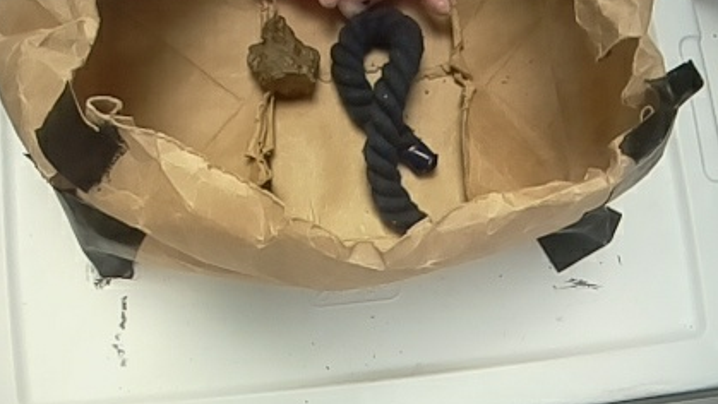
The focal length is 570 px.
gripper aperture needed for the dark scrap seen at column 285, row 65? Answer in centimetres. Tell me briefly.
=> Just about 3.4 cm.
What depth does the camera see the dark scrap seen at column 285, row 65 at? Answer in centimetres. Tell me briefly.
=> Somewhere near 26.9 cm.
